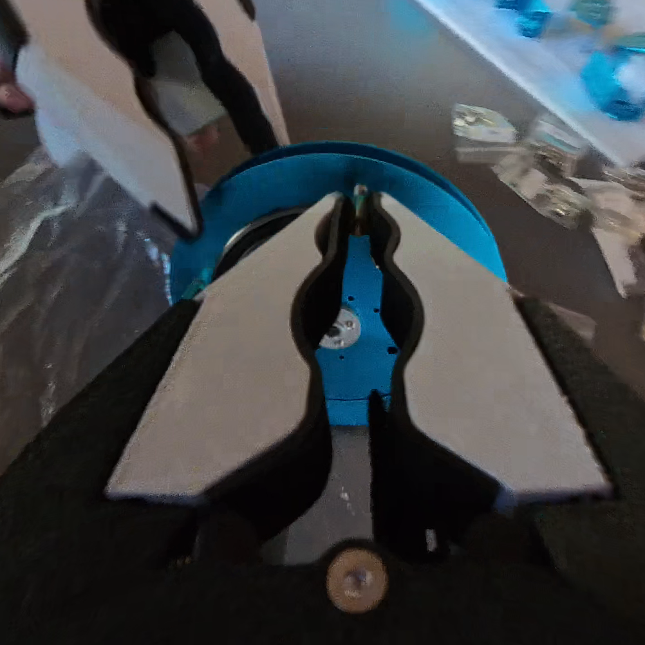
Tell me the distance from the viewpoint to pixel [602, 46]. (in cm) 41.0
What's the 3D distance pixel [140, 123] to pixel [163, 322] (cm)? 7.9
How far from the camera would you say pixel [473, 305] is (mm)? 91
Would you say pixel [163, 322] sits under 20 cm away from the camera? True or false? True
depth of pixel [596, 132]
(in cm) 35.2
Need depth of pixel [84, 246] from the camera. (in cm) 25.7
